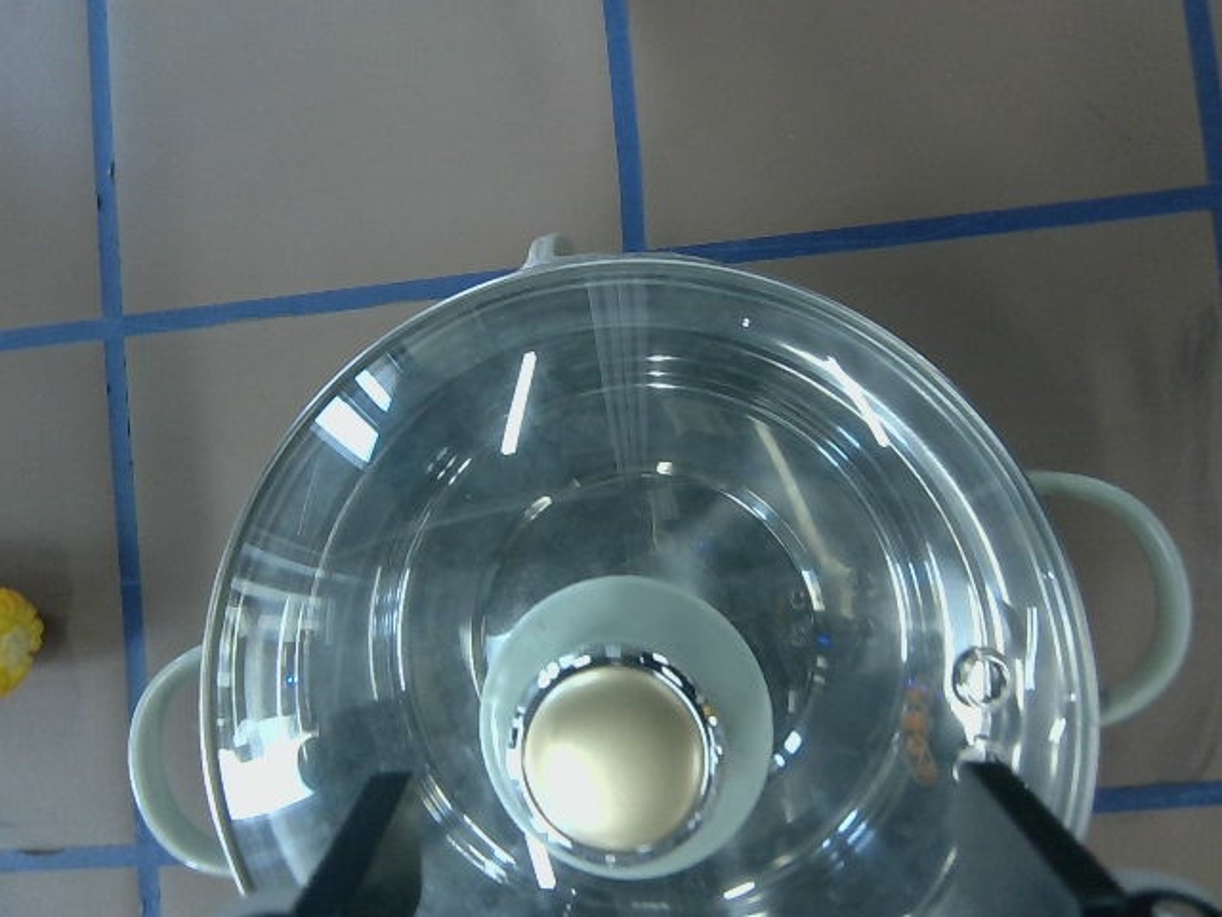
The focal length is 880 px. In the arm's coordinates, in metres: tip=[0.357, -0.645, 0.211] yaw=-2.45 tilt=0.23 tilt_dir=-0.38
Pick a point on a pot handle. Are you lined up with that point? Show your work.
Pot handle: at (1127, 698)
Where the gripper would land: (686, 759)
Offset right in the picture ≈ 0.119 m
Offset up in the picture ≈ 0.001 m
Picture right, in the arm's axes = (cos(yaw), sin(yaw)) = (cos(-2.45), sin(-2.45)) = (-0.770, -0.638)
Picture up, in the arm's axes = (-sin(yaw), cos(yaw)) = (0.638, -0.770)
Move = offset right × picture right + offset up × picture up = 0.119 × (-0.770, -0.638) + 0.001 × (0.638, -0.770) = (-0.091, -0.077) m
New position = tip + move = (0.357, -0.645) + (-0.091, -0.077) = (0.266, -0.722) m
Distance to move = √((-0.091)² + (-0.077)²) = 0.119 m
Lined up (within 0.02 m)? 0.119 ≥ 0.02, so no
